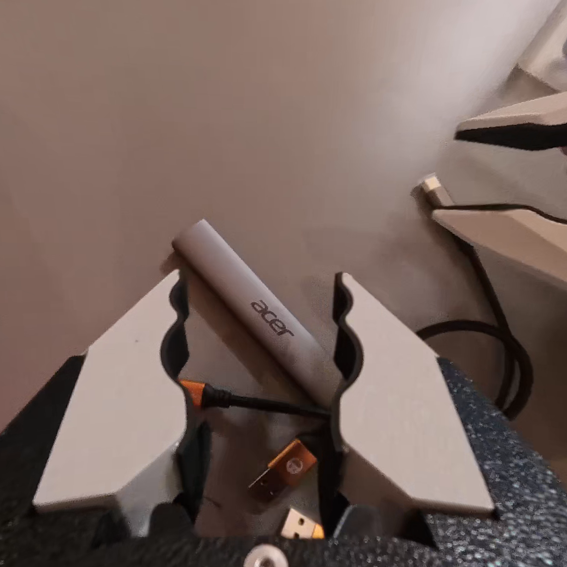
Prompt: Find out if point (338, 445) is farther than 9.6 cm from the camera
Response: No

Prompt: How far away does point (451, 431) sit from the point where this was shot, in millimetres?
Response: 73 mm

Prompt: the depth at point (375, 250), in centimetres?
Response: 19.8 cm

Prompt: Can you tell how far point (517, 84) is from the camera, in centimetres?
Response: 24.2 cm

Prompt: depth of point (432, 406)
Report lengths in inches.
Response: 3.1 in

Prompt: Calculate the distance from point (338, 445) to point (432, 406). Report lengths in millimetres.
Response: 23 mm

